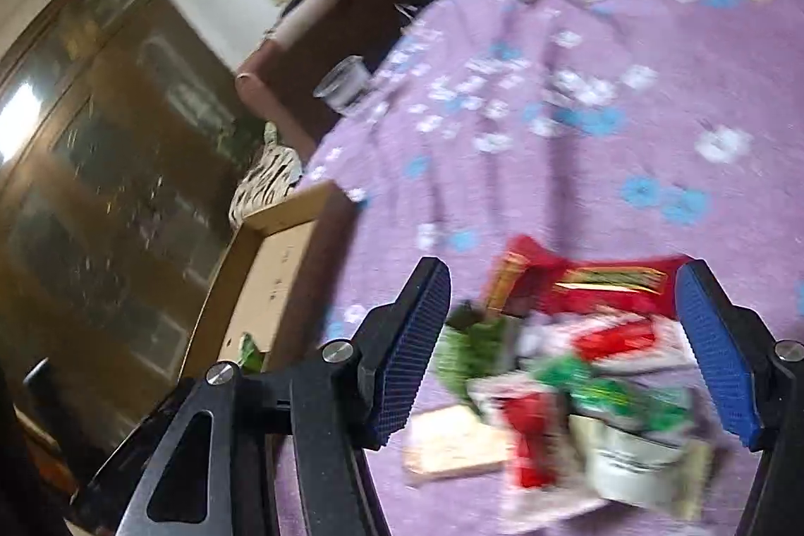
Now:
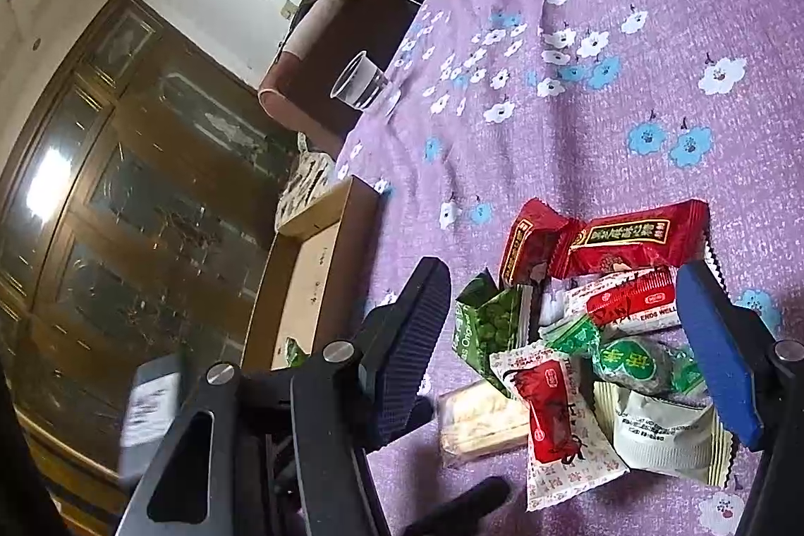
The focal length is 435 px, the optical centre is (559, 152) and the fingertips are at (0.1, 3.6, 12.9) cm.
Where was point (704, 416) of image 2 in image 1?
[679, 455]
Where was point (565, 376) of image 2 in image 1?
[545, 407]
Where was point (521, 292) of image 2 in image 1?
[505, 322]
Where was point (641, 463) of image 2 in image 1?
[617, 495]
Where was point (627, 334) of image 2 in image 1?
[608, 374]
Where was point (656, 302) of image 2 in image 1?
[640, 346]
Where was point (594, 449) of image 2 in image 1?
[569, 479]
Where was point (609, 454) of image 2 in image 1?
[584, 485]
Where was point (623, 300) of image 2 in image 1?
[606, 340]
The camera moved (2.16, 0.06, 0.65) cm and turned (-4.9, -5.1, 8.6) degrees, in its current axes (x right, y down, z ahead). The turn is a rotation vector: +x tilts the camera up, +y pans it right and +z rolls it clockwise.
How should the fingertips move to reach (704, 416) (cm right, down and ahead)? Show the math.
In image 1: (679, 455)
Lens distortion: too large to triangulate
Depth by eye ≈ 12.1 cm
Right of the camera ≈ 4.9 cm
Down from the camera ≈ 8.9 cm
From the fingertips = (right, down, depth) − fingertips = (4.9, 8.9, 12.1) − (0.1, 3.6, 12.9) = (4.8, 5.3, -0.8) cm
Between the fingers? no
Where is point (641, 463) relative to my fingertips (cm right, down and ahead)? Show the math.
In image 1: (617, 495)
Lens distortion: too large to triangulate
Depth by eye ≈ 11.8 cm
Right of the camera ≈ 2.8 cm
Down from the camera ≈ 10.6 cm
From the fingertips = (right, down, depth) − fingertips = (2.8, 10.6, 11.8) − (0.1, 3.6, 12.9) = (2.7, 7.0, -1.1) cm
Between the fingers? no
